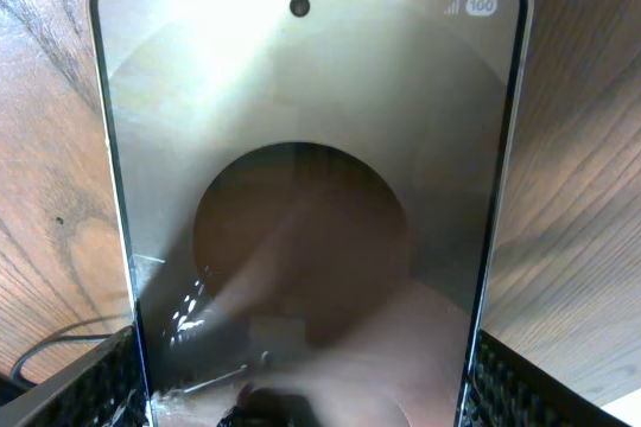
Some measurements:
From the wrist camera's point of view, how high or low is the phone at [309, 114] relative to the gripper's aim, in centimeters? 5.7 up
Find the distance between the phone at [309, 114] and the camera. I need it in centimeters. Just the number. 7.3
